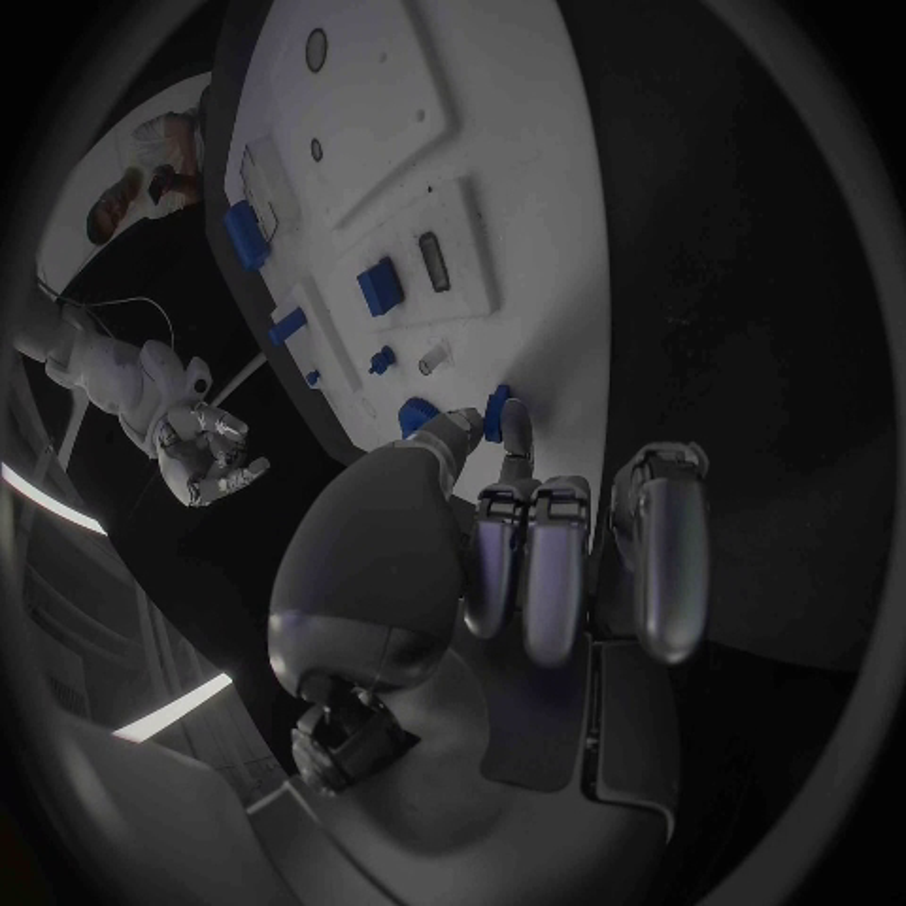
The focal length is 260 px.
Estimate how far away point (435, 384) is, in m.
0.186
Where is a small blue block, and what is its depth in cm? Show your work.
Pixel: (382, 291)
Endpoints: (373, 268), (390, 310)
Size in pixels = √((390 - 373)² + (310 - 268)²) = 45 px
True size ≈ 2.1 cm
Depth = focal length × true size / size in pixels = 260 × 2.1 / 45 = 12.1 cm
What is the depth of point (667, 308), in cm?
7.5
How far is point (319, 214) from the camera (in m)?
0.140
